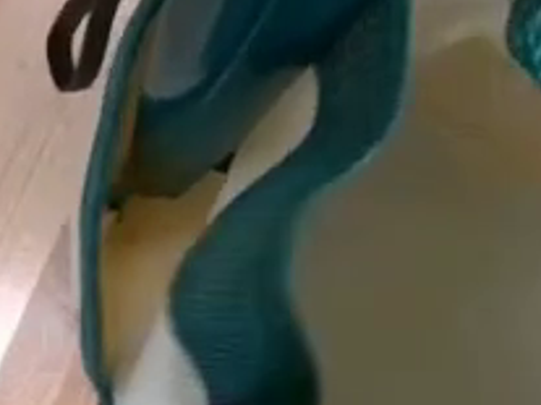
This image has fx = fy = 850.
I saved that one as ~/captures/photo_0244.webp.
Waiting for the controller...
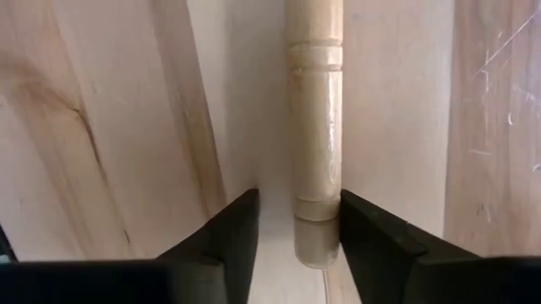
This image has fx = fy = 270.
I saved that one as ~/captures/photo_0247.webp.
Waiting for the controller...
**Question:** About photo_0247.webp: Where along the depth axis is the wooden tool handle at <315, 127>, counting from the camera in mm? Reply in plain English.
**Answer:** The wooden tool handle at <315, 127> sits about 82mm away.

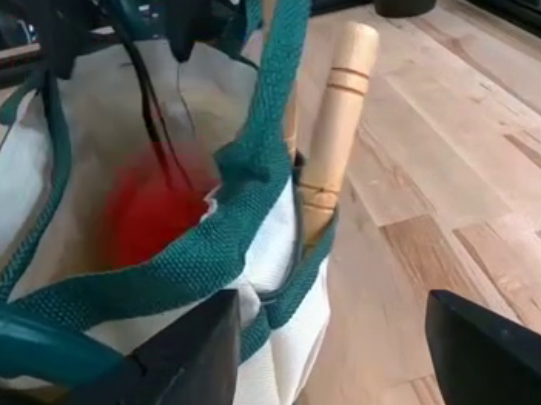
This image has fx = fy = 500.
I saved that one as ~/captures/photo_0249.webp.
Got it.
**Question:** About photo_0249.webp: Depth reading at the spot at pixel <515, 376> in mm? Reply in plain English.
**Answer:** The spot at pixel <515, 376> sits about 69mm away.

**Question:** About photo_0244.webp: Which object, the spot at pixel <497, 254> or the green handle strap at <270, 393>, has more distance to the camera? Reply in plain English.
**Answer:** That would be the spot at pixel <497, 254>.

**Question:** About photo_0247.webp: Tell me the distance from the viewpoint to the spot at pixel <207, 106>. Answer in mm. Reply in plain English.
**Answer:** Estimated at 94mm.

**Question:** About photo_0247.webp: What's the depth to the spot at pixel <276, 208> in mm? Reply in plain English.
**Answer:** Roughly 105mm from the viewpoint.

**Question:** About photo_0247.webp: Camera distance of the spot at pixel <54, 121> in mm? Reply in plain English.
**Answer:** Estimated at 95mm.

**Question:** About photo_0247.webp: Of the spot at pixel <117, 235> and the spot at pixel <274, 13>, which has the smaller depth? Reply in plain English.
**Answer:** It looks like the spot at pixel <274, 13> is nearer.

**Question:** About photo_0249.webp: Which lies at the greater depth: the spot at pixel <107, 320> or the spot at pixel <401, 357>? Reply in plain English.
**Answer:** The spot at pixel <401, 357> is the more distant one.

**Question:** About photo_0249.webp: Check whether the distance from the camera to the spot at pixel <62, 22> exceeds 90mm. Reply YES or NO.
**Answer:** YES

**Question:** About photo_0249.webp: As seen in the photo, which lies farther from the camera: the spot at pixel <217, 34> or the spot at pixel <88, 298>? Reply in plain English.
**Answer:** The spot at pixel <217, 34>, it's more distant.

